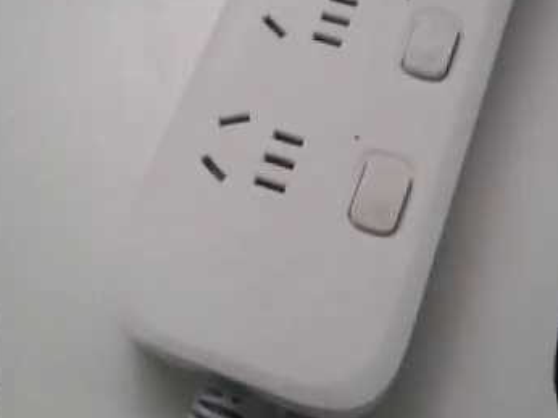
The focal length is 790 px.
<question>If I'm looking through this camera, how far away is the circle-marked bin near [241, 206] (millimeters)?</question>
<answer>Not in the image</answer>
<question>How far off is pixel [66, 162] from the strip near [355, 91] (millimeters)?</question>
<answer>90 mm</answer>
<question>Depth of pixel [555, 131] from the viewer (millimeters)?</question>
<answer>224 mm</answer>
